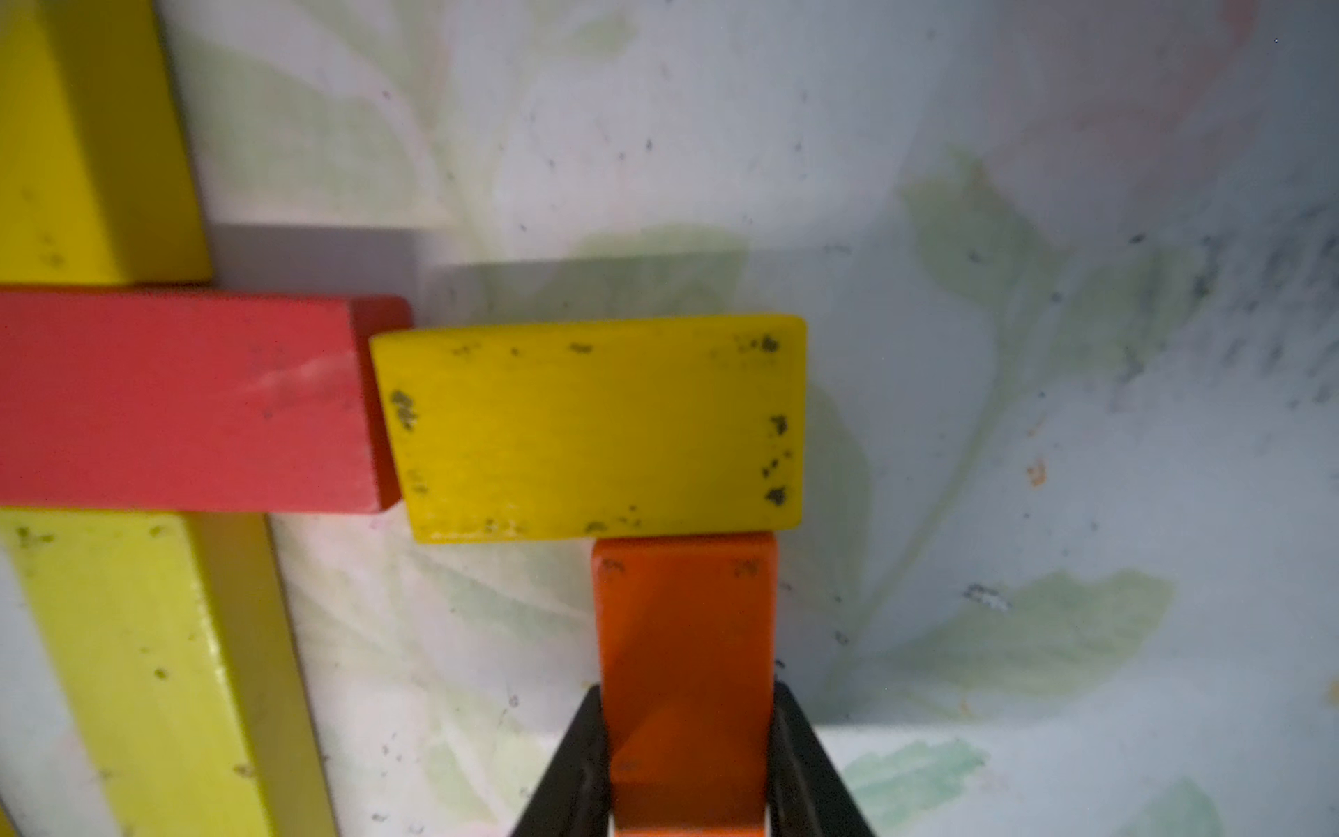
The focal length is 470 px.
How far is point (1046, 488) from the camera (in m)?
0.085
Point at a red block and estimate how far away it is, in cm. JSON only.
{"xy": [182, 398], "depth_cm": 6.5}
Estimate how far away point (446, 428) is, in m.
0.067
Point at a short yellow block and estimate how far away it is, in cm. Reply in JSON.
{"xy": [594, 427], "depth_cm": 6.6}
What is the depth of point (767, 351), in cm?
6.3
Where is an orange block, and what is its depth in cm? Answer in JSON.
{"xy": [685, 616], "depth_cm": 7.3}
